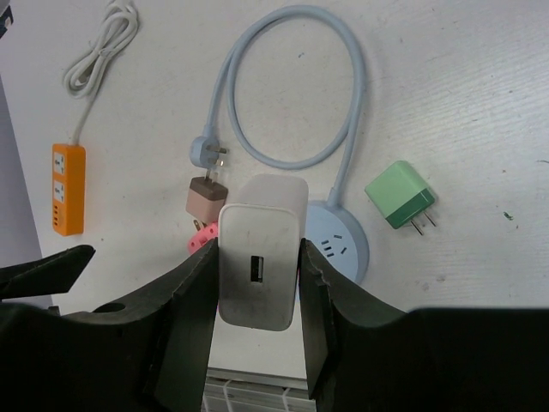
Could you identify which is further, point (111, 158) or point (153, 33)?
point (111, 158)

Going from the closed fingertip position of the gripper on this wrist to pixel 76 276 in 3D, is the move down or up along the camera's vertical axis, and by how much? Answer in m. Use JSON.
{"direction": "down", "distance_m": 0.044}

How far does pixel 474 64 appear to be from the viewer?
25.6 cm

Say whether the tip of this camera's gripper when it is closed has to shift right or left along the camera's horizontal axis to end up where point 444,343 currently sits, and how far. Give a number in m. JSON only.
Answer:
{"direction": "right", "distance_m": 0.023}

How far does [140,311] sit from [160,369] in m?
0.013

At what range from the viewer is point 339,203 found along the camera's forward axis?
13.08 inches

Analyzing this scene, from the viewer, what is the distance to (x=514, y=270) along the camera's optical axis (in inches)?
10.19

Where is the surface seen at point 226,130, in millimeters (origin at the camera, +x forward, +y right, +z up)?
(398, -58, 96)

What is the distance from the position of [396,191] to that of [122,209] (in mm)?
430

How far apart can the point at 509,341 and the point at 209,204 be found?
1.226 feet

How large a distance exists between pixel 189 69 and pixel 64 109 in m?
0.317

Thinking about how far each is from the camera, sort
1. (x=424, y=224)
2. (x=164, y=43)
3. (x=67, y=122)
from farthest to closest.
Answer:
(x=67, y=122) → (x=164, y=43) → (x=424, y=224)

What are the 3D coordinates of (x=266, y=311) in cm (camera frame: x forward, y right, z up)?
(13.7, -0.3, -4.1)

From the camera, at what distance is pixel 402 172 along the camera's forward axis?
271mm

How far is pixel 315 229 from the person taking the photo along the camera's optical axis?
31.8 centimetres

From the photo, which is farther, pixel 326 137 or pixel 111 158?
pixel 111 158

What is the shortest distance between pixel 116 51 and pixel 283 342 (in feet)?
1.504

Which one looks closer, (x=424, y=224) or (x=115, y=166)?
(x=424, y=224)

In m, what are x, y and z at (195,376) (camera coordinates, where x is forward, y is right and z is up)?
(0.097, -0.023, -0.048)

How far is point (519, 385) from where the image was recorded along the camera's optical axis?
0.030 metres

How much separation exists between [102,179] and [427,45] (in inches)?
19.87

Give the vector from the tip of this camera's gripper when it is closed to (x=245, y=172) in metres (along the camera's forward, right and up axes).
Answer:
(0.241, -0.027, 0.062)

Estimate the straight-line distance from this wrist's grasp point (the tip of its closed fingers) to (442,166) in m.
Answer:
0.201

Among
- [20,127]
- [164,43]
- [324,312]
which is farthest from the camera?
[20,127]

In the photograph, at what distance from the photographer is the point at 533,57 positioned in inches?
9.33

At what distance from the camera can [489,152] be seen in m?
0.258

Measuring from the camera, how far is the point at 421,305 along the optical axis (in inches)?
11.85
